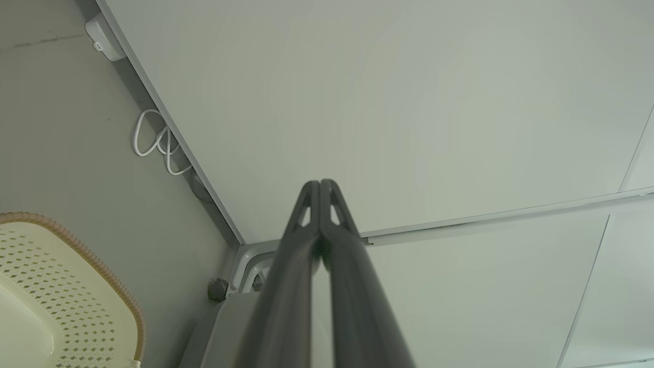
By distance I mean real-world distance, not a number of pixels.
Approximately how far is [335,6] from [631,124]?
0.800 metres

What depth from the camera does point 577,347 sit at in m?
1.298

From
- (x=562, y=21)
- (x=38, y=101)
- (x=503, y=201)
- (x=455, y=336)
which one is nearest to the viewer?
(x=38, y=101)

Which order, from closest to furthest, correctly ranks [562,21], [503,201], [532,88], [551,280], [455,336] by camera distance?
[562,21]
[532,88]
[503,201]
[551,280]
[455,336]

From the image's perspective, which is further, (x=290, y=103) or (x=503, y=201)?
(x=503, y=201)

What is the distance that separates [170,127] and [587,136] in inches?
42.90

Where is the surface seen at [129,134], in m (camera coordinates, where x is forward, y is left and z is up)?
(0.672, 0.482, 0.121)

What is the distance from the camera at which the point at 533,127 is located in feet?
2.284

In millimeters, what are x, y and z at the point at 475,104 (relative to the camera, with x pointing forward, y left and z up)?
(669, -361, 194)

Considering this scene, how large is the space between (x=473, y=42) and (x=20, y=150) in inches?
34.53

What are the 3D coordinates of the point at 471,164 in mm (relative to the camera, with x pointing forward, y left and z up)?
(770, -398, 55)

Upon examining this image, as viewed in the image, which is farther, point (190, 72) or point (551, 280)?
point (551, 280)

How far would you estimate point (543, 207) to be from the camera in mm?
851

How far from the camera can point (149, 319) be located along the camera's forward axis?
0.643 m

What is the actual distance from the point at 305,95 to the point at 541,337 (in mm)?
1482

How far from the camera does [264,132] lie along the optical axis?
730 millimetres

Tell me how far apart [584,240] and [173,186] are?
1309 mm

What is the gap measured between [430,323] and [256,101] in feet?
3.797

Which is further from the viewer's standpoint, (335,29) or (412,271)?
(412,271)

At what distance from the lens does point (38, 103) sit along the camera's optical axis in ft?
1.560

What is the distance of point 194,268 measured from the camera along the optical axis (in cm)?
83.0

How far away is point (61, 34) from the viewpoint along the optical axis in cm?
52.6

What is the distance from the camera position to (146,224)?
68.5cm
